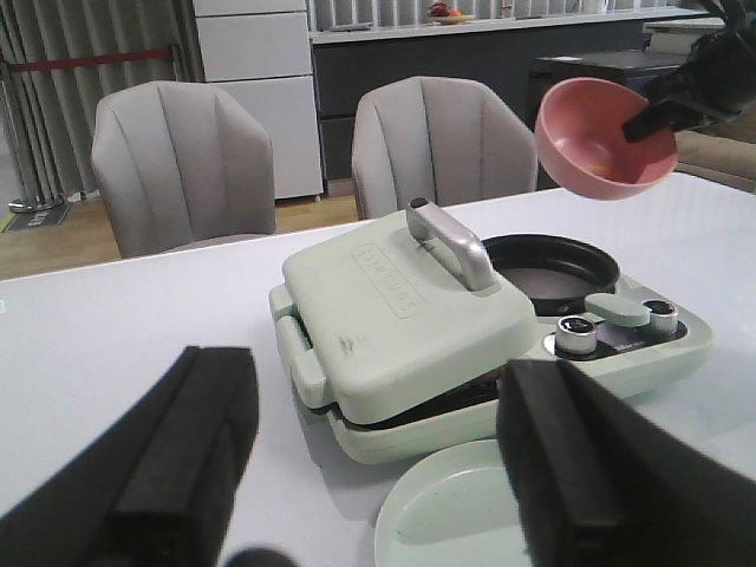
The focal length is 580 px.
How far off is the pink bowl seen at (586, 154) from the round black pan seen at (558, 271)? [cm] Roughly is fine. around 14 cm
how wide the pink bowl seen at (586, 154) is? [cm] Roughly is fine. around 13 cm
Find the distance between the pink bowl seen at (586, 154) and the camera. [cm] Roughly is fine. around 57 cm
